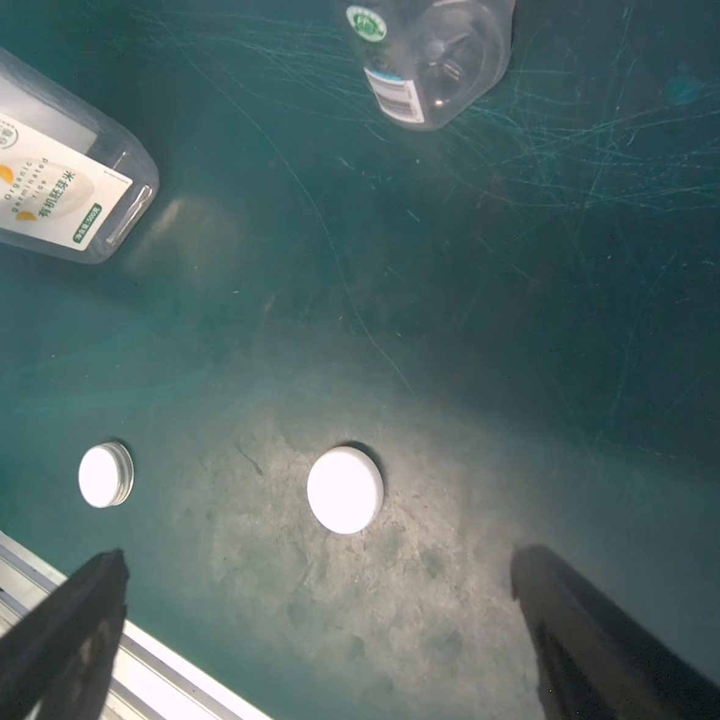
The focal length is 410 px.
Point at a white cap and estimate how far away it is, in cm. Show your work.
Location: (342, 477)
Endpoints: (317, 517), (373, 461)
Apparent size = sqrt((373 - 317)^2 + (517 - 461)^2) = 79 px
Real size ≈ 4.1 cm
Depth = focal length * real size / apparent size = 410 * 4.1 / 79 = 21.3 cm
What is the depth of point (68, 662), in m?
0.077
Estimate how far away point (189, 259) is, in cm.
28.2
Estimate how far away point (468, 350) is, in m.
0.207
